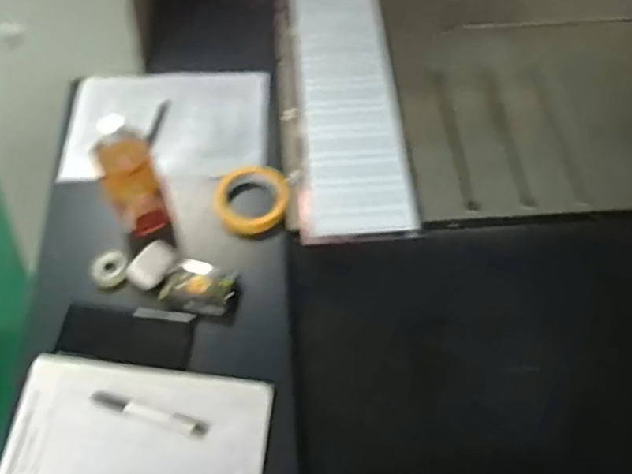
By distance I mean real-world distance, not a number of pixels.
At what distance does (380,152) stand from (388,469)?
1.428 feet

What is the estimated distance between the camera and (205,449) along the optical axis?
25.30 inches

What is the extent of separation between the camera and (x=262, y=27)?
3.324ft

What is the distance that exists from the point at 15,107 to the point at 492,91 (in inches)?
30.62

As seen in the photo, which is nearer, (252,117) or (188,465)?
(188,465)

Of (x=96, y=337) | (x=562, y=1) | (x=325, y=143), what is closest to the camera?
(x=96, y=337)

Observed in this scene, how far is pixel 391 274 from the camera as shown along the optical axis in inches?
28.88

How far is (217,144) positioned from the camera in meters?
0.89

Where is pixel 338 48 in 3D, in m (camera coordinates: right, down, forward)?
(0.036, -0.313, 0.976)

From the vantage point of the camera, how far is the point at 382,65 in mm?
956

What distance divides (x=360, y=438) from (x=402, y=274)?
203 millimetres

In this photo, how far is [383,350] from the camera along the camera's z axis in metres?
0.72

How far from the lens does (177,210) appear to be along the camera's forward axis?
828 mm

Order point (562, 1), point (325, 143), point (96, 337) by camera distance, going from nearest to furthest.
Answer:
point (96, 337), point (325, 143), point (562, 1)

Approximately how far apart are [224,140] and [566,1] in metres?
0.62

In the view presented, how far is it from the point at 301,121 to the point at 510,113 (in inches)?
12.68

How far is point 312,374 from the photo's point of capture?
0.70 meters

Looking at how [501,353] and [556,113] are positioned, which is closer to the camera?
[501,353]

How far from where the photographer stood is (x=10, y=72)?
0.93 metres

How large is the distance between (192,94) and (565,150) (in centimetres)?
56.8

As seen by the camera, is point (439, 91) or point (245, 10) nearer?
point (439, 91)

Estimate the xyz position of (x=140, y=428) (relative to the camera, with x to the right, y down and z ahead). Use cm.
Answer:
(-19.9, 21.7, 65.5)

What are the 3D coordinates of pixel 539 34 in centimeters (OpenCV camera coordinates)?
(36.9, -33.5, 97.8)
